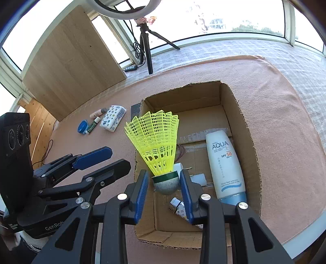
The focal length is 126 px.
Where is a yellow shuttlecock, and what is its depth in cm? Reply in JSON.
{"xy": [155, 142], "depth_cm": 13.3}
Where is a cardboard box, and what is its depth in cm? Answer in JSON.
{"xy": [234, 105], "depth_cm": 18.0}
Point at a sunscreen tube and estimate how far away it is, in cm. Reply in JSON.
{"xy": [224, 164], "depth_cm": 17.1}
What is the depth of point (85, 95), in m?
0.49
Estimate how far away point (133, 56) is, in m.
0.44
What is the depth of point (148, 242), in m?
0.13
